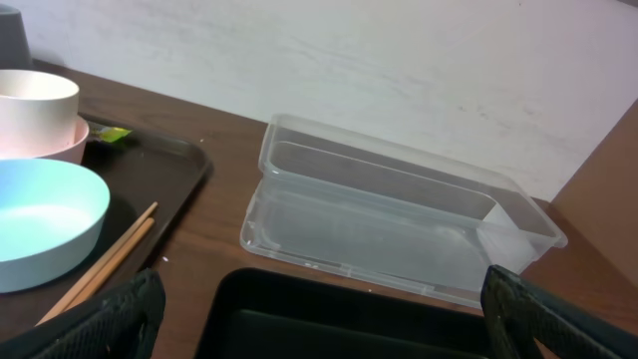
tool tip to the bowl seen at [54, 193]	30.8 cm
tool tip to the cup seen at [34, 85]	38.0 cm
